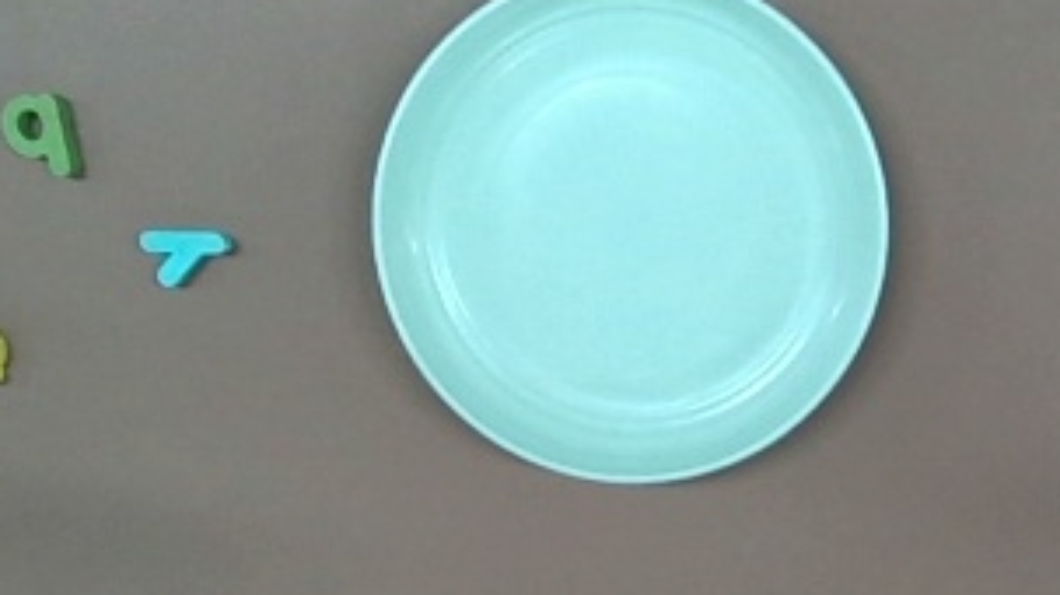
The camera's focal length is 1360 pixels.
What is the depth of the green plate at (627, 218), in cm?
52.8
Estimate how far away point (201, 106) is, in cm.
54.0
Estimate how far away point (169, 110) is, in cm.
54.0
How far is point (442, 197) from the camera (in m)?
0.535
